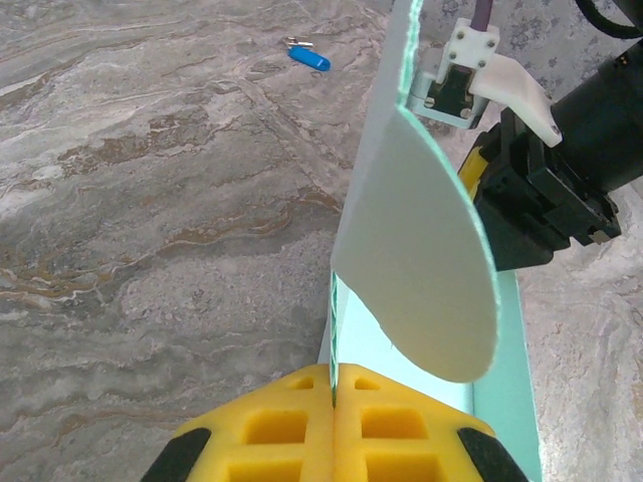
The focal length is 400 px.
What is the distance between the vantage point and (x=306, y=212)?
296mm

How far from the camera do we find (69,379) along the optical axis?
191 mm

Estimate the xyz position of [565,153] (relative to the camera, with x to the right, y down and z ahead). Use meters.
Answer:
(0.123, -0.045, 0.201)

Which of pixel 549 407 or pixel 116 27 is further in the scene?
pixel 116 27

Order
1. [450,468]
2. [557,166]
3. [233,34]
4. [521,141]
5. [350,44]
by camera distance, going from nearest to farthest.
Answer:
[450,468] → [557,166] → [521,141] → [233,34] → [350,44]

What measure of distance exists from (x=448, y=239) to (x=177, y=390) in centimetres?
18.3

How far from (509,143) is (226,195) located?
0.188 meters

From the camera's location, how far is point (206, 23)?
42.0 cm

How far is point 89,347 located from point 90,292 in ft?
0.108

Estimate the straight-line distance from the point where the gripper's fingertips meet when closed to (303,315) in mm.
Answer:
153

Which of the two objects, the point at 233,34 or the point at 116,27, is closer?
the point at 116,27

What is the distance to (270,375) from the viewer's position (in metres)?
0.218

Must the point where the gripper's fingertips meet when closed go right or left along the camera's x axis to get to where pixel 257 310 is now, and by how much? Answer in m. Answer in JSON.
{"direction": "left", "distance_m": 0.043}

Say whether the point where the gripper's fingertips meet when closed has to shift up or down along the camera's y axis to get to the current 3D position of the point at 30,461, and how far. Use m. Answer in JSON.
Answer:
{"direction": "down", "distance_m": 0.060}

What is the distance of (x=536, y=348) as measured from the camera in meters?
0.275

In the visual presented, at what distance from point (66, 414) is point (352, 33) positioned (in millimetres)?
489

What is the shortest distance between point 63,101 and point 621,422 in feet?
1.500

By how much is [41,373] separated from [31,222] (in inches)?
3.77

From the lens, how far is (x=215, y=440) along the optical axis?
61 millimetres

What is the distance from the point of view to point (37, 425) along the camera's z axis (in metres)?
0.177

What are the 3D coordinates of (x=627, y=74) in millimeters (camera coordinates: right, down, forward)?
(138, -77, 179)

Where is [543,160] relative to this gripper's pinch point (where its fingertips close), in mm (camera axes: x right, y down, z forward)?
(102, -74, 94)

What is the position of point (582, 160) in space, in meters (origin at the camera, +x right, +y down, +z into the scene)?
(0.129, -0.041, 0.197)

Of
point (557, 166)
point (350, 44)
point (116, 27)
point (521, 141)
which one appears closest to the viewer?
point (557, 166)

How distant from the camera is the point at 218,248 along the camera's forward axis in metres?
0.258

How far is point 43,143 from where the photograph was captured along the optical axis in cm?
27.1
